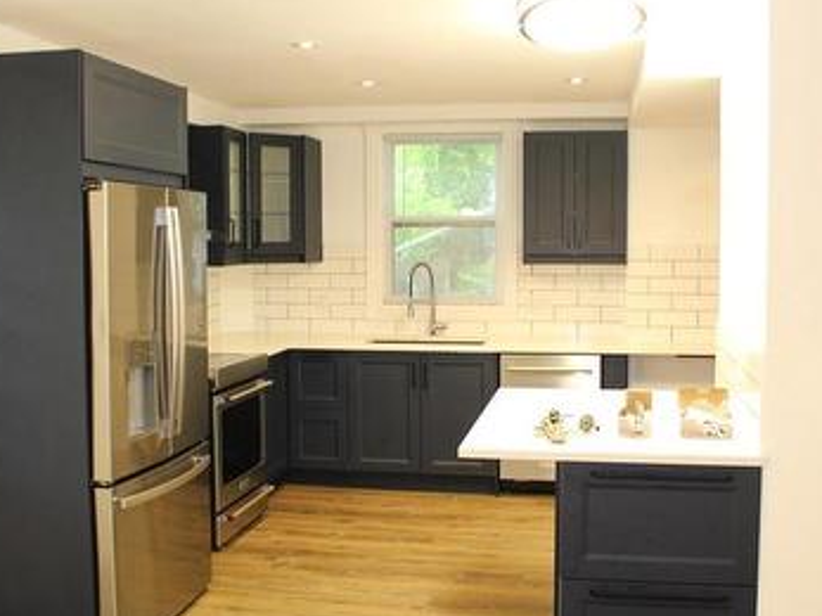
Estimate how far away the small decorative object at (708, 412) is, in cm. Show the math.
Endpoints: (679, 413), (731, 413)
Actual size ≈ 17.0 cm
Size in pixels = 731 − 679 = 52 px
Focal length ≈ 940 px
Distance = focal length × actual size / size in pixels = 940 × 17.0 / 52 = 307.3 cm
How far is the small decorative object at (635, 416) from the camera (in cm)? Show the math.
Endpoints: (636, 389), (633, 437)
Actual size ≈ 15.2 cm
Size in pixels = √((636 − 633)² + (437 − 389)²) = 48 px
Distance = focal length × actual size / size in pixels = 940 × 15.2 / 48 = 297.7 cm
